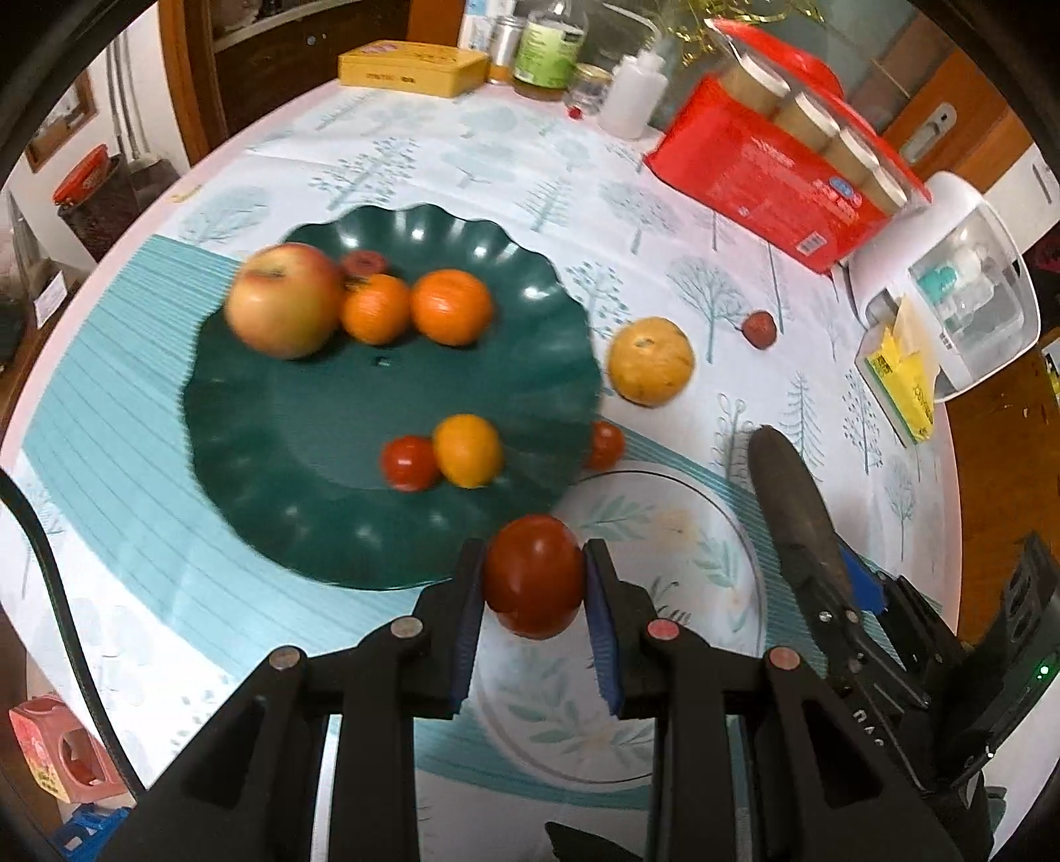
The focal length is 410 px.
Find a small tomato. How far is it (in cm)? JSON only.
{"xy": [409, 463], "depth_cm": 18.5}
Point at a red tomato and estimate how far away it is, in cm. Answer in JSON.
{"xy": [534, 575], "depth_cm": 10.3}
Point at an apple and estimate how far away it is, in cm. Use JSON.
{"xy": [285, 300], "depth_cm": 16.3}
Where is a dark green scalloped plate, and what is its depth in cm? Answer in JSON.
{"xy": [279, 465], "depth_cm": 18.6}
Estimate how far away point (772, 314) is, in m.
0.34
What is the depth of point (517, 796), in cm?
16.4
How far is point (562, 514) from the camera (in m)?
0.22
